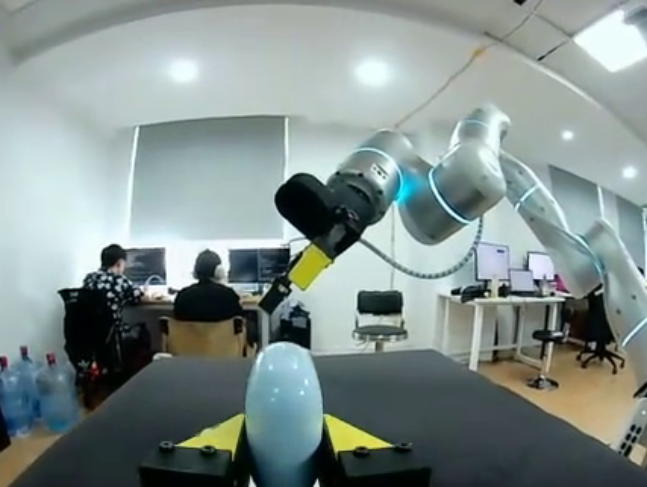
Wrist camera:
[request] Guess how far point (115, 336) is from the lens. In m, please.
[reply] 1.66
[request] Depth to point (529, 336), please. In m, please.
[reply] 3.06
[request] Find the distance between point (111, 191) and the camera. In m, please.
[reply] 2.70
[request] Please tell me the depth of point (303, 99) as seen from the camera. In m, please.
[reply] 2.78
[request] Find the distance between point (290, 137) and the camera. In m, please.
[reply] 3.06
